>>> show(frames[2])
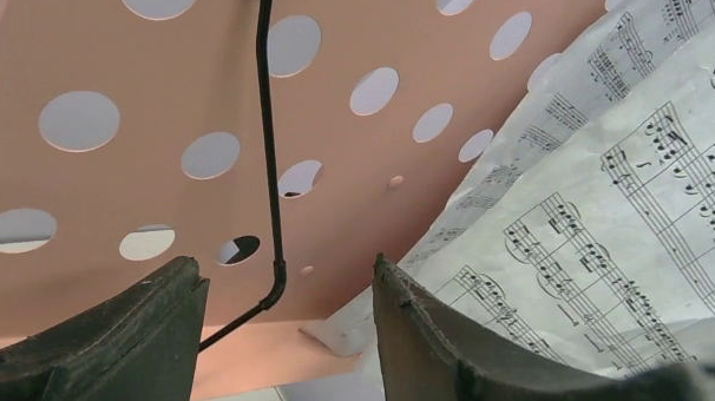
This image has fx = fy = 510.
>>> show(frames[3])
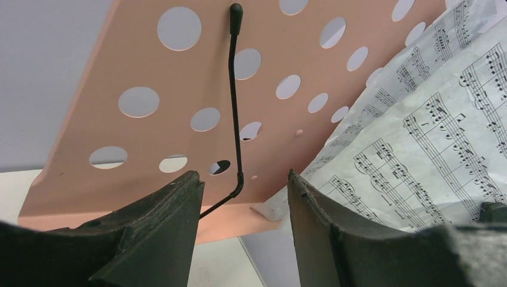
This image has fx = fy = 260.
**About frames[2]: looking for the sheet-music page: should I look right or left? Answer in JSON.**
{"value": "right"}

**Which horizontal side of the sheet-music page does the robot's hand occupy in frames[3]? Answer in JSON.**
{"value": "left"}

